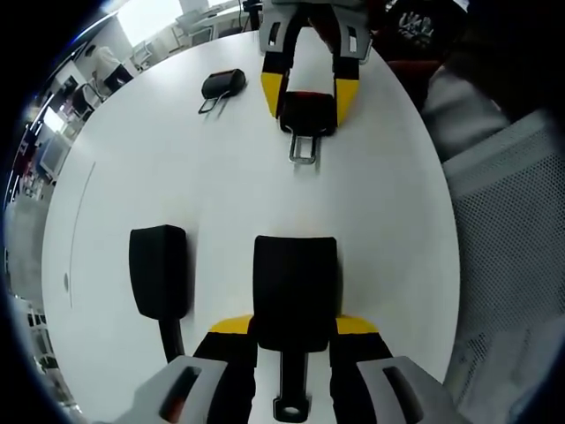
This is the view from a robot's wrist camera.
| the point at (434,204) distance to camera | 0.14 m |
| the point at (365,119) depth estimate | 0.17 m |
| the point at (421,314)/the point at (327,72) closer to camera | The point at (421,314) |
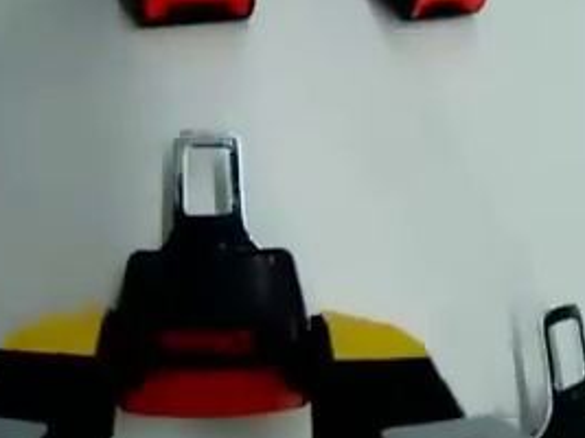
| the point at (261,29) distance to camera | 0.18 m |
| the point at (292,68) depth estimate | 0.18 m |
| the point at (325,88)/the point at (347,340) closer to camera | The point at (347,340) |
